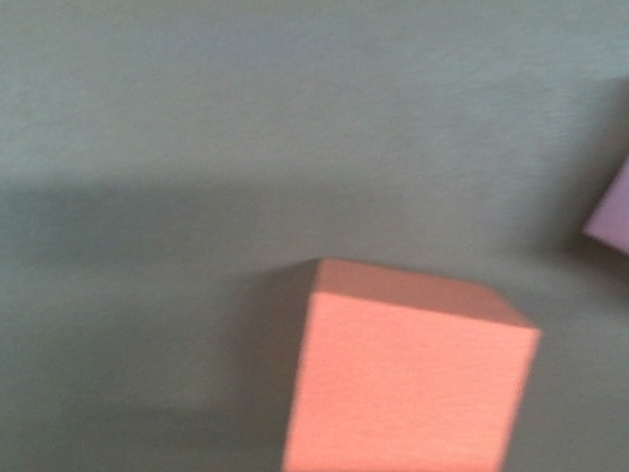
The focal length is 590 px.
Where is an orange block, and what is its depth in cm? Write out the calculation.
Position in the image: (415, 361)
Edge pixels: (300, 372), (516, 410)
Span in pixels = √((516 - 300)² + (410 - 372)²) = 219 px
Actual span ≈ 5.8 cm
Distance from the camera = focal length × actual span / span in pixels = 590 × 5.8 / 219 = 15.6 cm
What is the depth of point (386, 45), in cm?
19.1
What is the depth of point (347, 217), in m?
0.21
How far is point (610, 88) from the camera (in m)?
0.19
